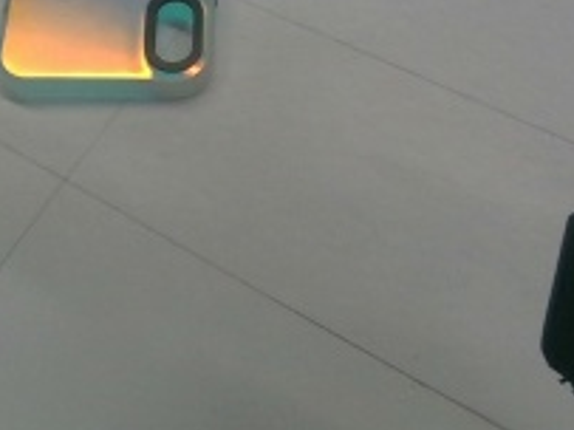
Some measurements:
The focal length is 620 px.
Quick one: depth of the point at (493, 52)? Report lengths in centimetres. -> 22.4 cm
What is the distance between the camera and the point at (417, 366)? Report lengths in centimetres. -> 18.0 cm
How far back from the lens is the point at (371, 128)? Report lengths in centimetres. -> 20.8 cm
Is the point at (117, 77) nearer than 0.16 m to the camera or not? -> no
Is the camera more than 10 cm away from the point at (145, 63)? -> yes
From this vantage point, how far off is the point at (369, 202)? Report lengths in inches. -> 7.8 in
